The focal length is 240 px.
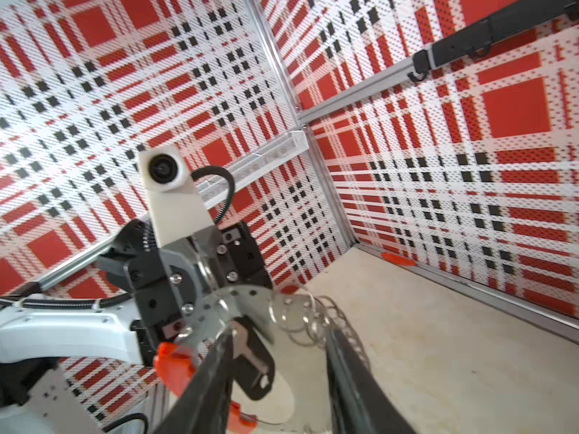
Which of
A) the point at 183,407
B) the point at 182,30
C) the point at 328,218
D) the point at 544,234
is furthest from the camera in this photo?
the point at 328,218

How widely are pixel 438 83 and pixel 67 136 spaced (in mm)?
814

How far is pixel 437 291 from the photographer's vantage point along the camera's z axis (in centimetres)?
58.0

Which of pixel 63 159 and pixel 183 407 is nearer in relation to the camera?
pixel 183 407

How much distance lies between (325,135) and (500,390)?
0.637 metres

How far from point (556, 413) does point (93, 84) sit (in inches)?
40.76

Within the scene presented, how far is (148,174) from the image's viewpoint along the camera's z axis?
0.184 metres

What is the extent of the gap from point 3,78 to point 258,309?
0.813 metres

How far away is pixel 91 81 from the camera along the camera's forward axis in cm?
57.7

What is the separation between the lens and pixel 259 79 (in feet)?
2.430

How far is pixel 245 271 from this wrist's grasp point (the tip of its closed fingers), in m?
0.121

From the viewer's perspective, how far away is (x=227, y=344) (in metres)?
0.086

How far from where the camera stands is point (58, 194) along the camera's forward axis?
1.911 ft

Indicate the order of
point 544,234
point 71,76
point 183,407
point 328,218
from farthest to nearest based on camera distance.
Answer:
point 328,218 > point 71,76 > point 544,234 > point 183,407

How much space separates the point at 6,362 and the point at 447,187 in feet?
2.401

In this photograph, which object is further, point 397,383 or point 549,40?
point 397,383

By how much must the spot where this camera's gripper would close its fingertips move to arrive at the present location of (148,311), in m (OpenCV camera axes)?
(-0.099, 0.017, 0.083)

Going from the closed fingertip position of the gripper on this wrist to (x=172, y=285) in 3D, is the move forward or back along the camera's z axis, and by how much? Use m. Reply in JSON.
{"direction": "forward", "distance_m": 0.081}

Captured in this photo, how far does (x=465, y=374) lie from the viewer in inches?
16.72

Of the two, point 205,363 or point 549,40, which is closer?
point 205,363

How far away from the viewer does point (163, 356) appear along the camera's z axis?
126 mm

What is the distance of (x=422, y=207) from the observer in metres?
0.606

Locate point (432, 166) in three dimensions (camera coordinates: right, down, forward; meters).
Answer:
(0.295, -0.099, 0.519)

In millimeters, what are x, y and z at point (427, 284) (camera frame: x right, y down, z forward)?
(333, 152, 610)

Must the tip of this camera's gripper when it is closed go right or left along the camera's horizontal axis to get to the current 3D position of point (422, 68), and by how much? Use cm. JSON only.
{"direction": "right", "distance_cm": 20.8}

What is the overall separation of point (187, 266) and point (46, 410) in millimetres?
386

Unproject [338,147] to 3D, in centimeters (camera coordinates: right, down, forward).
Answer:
(14.6, -19.5, 73.4)
